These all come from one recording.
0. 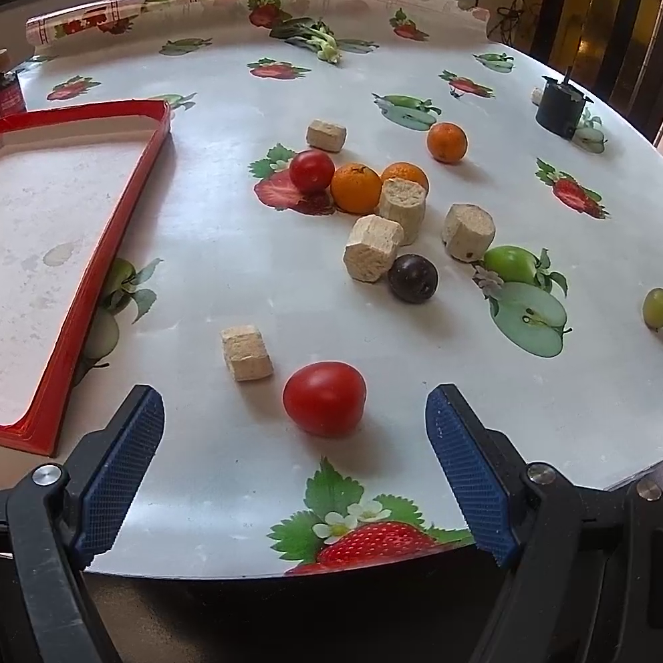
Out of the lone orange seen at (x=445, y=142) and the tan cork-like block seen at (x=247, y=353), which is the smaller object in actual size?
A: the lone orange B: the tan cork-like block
B
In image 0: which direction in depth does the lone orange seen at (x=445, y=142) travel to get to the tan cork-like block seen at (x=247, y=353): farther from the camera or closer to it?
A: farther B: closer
B
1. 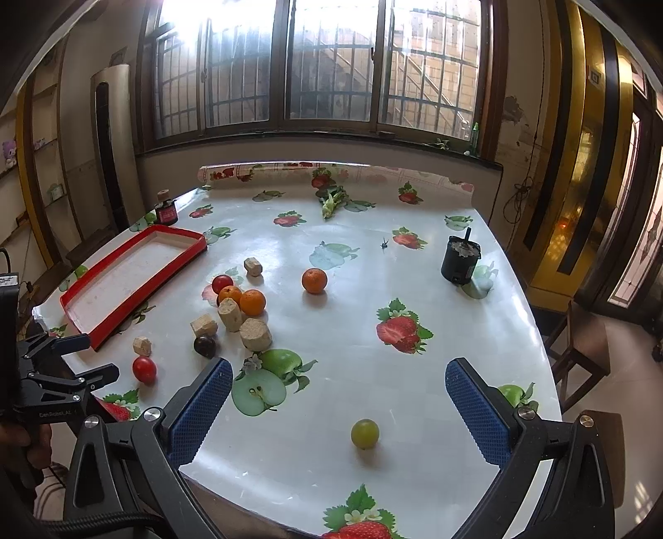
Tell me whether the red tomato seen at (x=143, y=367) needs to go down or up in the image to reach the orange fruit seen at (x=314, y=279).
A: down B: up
B
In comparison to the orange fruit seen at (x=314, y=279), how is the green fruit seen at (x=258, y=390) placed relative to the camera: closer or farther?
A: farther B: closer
B
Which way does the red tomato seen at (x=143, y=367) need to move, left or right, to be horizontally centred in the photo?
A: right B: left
A
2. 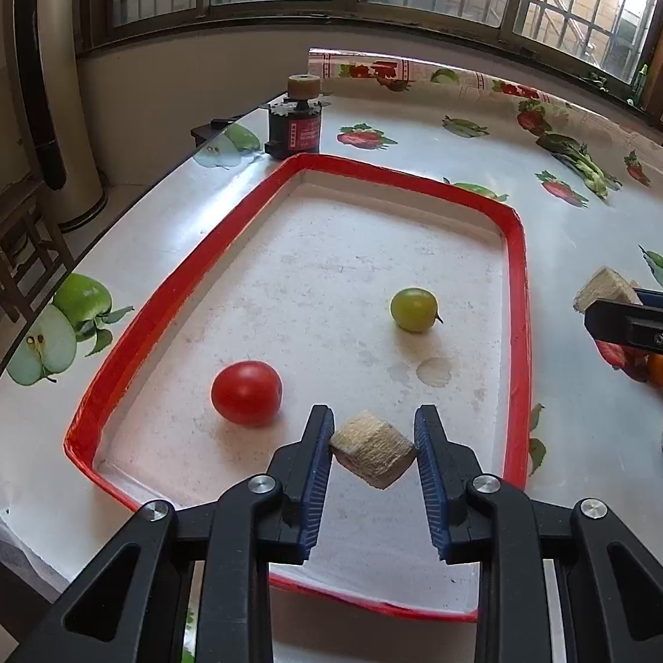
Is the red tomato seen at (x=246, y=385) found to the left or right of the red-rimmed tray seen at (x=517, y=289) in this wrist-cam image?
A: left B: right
A
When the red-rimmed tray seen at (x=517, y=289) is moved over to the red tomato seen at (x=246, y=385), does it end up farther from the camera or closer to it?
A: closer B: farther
A
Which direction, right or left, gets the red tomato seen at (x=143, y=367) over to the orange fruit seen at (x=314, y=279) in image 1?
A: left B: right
B
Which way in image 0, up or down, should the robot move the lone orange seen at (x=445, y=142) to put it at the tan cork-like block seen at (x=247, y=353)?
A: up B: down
B
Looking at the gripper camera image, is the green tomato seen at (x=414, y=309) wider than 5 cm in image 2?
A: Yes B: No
B
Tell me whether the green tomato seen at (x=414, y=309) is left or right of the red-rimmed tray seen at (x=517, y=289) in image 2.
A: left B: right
A
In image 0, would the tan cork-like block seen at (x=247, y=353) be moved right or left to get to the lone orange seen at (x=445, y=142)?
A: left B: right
B
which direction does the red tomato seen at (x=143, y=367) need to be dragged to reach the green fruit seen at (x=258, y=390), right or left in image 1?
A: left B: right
B
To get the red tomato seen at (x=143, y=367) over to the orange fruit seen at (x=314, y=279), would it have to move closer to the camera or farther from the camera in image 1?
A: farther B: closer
A
